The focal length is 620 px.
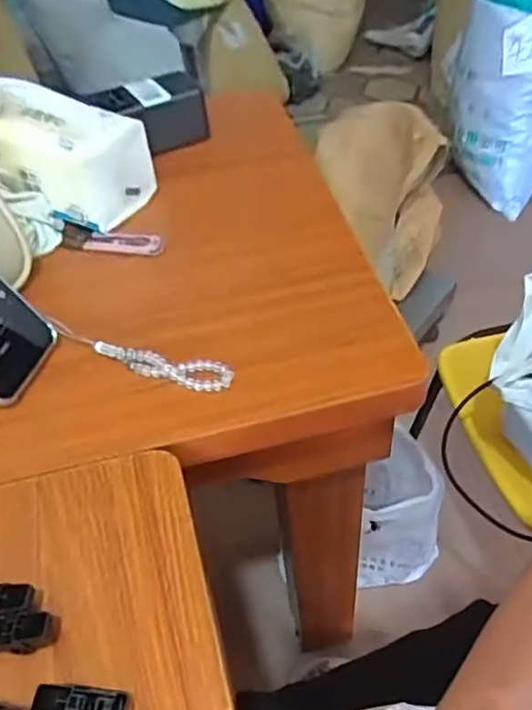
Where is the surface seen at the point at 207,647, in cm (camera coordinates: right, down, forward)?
(-3.5, 16.9, 33.3)

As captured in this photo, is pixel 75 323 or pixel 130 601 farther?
pixel 75 323

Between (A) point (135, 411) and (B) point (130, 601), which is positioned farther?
(A) point (135, 411)

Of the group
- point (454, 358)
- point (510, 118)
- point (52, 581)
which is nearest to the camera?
point (52, 581)

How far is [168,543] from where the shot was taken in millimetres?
383

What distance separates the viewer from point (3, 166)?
2.080 feet

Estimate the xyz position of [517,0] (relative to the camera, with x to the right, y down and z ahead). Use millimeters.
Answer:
(518, -685, 1396)

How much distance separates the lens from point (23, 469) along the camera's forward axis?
0.433 meters

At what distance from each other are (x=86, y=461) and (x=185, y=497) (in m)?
0.080

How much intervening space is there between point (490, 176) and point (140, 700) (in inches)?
60.18

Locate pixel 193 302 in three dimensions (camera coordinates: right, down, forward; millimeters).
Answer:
(-58, -36, 552)

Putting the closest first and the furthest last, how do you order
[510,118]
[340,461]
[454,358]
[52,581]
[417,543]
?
[52,581] → [340,461] → [417,543] → [454,358] → [510,118]

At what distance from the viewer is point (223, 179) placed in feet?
2.223

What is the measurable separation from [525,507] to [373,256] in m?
0.743

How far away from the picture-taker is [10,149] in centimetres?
62.1

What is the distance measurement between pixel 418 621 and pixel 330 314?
615mm

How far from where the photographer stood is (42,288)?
57.7 centimetres

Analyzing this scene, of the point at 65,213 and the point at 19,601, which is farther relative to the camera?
the point at 65,213

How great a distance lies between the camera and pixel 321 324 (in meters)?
0.523

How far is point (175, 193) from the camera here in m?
0.673

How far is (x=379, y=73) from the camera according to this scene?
2.233 meters

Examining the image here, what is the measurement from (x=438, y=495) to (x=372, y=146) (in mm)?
828

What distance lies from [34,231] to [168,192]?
13.3 cm
